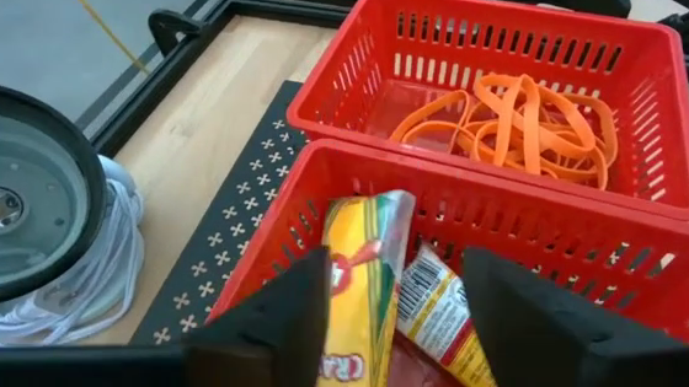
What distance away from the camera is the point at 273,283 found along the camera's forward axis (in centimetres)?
8.1

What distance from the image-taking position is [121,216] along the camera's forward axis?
32.1cm

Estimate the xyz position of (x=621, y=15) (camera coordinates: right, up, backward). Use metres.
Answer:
(0.154, 0.099, -0.212)

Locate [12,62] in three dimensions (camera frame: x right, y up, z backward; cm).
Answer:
(-174.6, 69.5, -215.0)

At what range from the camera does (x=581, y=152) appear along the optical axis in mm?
175

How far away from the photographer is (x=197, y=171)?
0.403m

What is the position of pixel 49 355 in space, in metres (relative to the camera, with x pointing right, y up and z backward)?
(-0.026, -0.014, -0.036)

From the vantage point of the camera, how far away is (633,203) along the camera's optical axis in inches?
5.08

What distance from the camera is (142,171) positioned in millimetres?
408

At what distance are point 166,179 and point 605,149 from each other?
369 millimetres

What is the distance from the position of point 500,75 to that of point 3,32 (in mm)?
3052

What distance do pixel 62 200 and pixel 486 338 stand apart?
0.288 meters

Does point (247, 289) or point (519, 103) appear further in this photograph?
point (519, 103)

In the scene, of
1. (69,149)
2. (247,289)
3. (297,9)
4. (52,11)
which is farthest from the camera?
(52,11)

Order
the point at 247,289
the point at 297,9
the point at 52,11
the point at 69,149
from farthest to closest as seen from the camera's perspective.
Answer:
the point at 52,11 → the point at 297,9 → the point at 69,149 → the point at 247,289

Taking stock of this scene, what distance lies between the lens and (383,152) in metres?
0.147

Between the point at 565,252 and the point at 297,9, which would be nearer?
the point at 565,252

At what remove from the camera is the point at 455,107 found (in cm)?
22.3

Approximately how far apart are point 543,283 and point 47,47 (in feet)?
9.243

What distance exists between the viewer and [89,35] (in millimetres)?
2255

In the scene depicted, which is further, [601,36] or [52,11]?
[52,11]

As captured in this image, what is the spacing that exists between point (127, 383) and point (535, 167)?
0.582ft

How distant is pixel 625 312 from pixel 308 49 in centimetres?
45.5
